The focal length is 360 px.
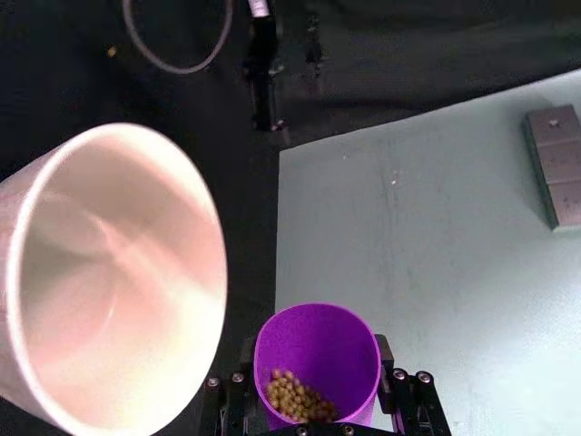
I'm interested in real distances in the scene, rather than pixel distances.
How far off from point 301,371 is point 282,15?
0.238 metres

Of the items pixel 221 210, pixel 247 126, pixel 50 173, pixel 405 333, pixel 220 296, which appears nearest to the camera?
pixel 50 173

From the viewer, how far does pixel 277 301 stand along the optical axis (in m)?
0.820

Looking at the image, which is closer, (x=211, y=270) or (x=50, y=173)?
(x=50, y=173)

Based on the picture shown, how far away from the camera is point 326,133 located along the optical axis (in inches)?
32.44

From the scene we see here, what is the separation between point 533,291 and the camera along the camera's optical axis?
2.188ft

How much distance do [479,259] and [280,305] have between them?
433mm

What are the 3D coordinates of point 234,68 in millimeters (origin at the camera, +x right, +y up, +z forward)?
(-71, 193, 458)

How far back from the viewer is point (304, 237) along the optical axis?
0.854 metres

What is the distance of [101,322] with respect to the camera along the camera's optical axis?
0.205 meters

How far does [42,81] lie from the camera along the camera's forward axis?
7.98 inches

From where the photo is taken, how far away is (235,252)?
0.411 m

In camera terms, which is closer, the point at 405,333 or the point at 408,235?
the point at 405,333

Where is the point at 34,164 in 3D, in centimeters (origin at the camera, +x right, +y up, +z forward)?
(-8.9, 1.9, 12.3)

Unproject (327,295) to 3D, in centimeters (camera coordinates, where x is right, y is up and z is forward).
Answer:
(8.2, -17.0, 78.7)

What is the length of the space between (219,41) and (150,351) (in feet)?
1.180

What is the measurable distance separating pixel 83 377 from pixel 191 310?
0.206 feet

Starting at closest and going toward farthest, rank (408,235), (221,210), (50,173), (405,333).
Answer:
(50,173) < (221,210) < (405,333) < (408,235)

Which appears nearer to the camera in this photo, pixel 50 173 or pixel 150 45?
pixel 50 173

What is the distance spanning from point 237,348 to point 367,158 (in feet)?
2.032

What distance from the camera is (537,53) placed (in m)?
0.735

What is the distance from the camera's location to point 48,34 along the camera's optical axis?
205 millimetres

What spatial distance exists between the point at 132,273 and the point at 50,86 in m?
0.120
